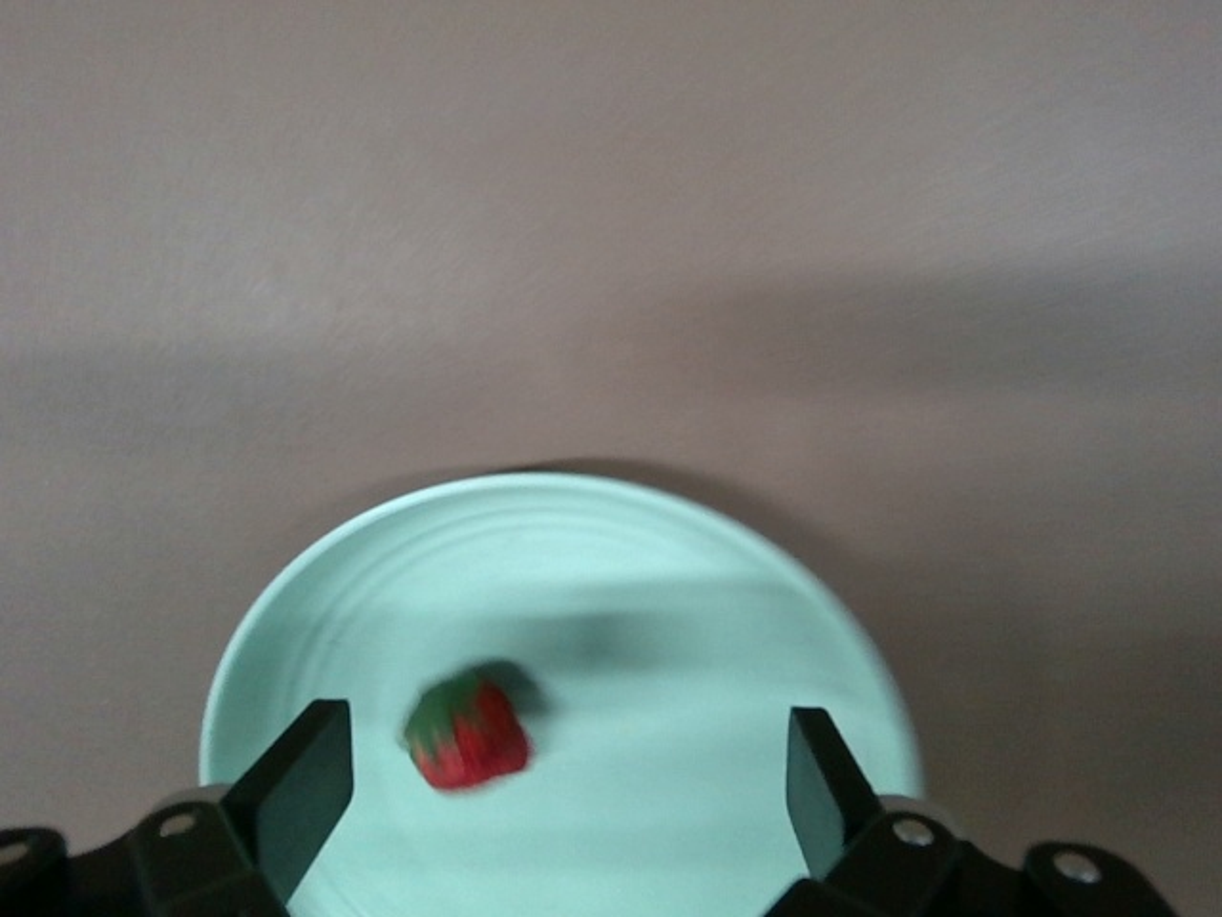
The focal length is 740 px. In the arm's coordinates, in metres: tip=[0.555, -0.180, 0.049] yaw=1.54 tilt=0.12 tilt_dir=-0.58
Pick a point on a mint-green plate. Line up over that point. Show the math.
Mint-green plate: at (669, 631)
Where the gripper would land: (592, 649)
Error right in the picture ≈ 0.022 m
Error up in the picture ≈ 0.006 m
Picture right, in the arm's axes = (cos(yaw), sin(yaw)) = (cos(1.54), sin(1.54)) = (0.031, 1.000)
Picture up, in the arm's axes = (-sin(yaw), cos(yaw)) = (-1.000, 0.031)
Move = error right × picture right + error up × picture up = 0.022 × (0.031, 1.000) + 0.006 × (-1.000, 0.031) = (-0.005, 0.022) m
New position = tip + move = (0.555, -0.180) + (-0.005, 0.022) = (0.550, -0.158) m
Distance to move = √((-0.005)² + 0.022²) = 0.023 m
Already lined up (within 0.02 m)? 0.023 ≥ 0.02, so no
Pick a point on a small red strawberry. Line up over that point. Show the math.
Small red strawberry: at (464, 734)
Where the gripper would land: (592, 649)
Error right in the picture ≈ -0.033 m
Error up in the picture ≈ -0.015 m
Picture right, in the arm's axes = (cos(yaw), sin(yaw)) = (cos(1.54), sin(1.54)) = (0.031, 1.000)
Picture up, in the arm's axes = (-sin(yaw), cos(yaw)) = (-1.000, 0.031)
Move = error right × picture right + error up × picture up = -0.033 × (0.031, 1.000) + (-0.015) × (-1.000, 0.031) = (0.014, -0.033) m
New position = tip + move = (0.555, -0.180) + (0.014, -0.033) = (0.569, -0.213) m
Distance to move = √(0.014² + (-0.033)²) = 0.036 m
Already lined up (within 0.02 m)? 0.036 ≥ 0.02, so no
